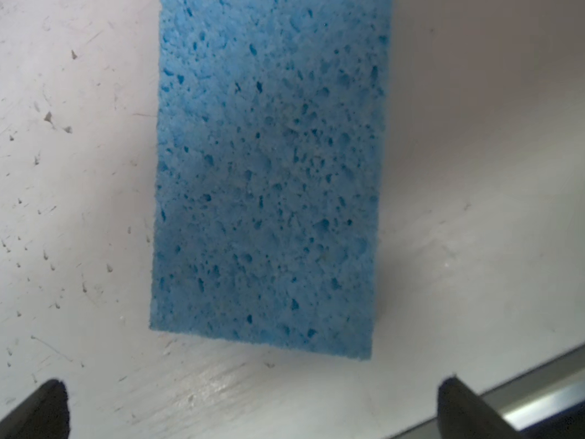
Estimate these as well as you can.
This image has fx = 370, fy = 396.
Measure how far the loose light-blue sponge at column 270, row 151 is from the gripper's fingertips. Use centimeters. Digits only.
6.5

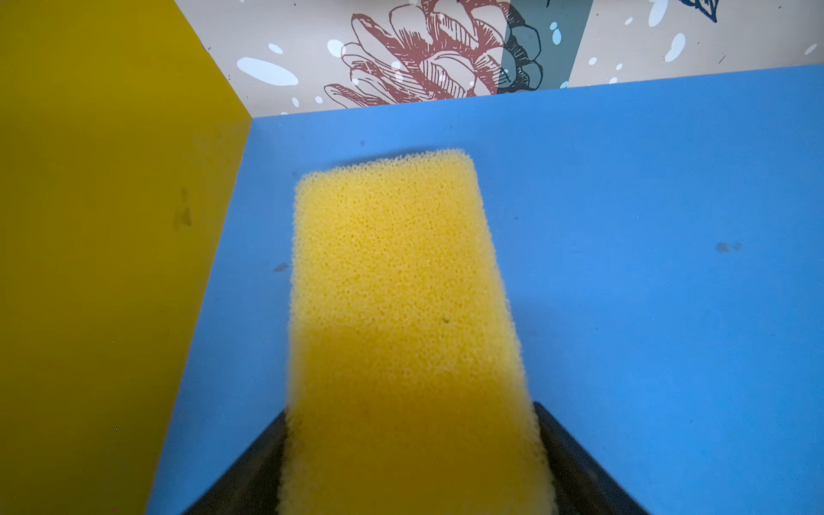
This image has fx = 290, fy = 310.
Measure how far the blue board at column 625, row 268 is from the gripper's fingertips. Use centimeters. Digits only.
9.9

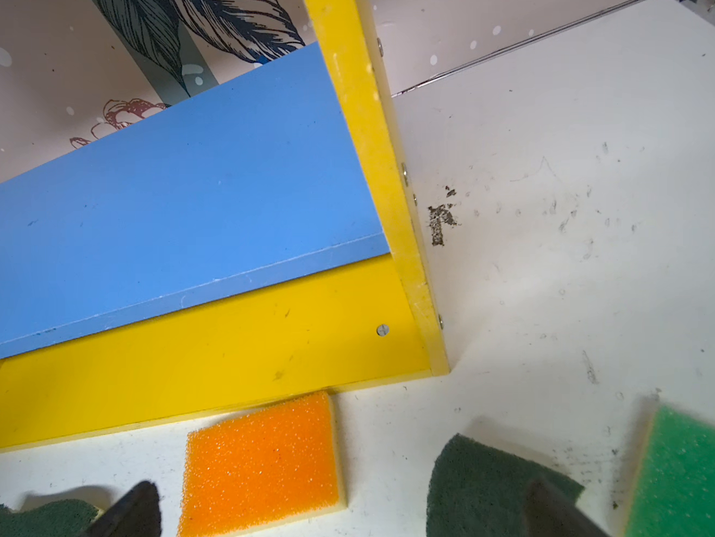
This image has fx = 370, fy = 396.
Measure how far the dark-green sponge at column 472, row 521 is from the gripper's fingertips. Use centimeters. Digits only.
13.2

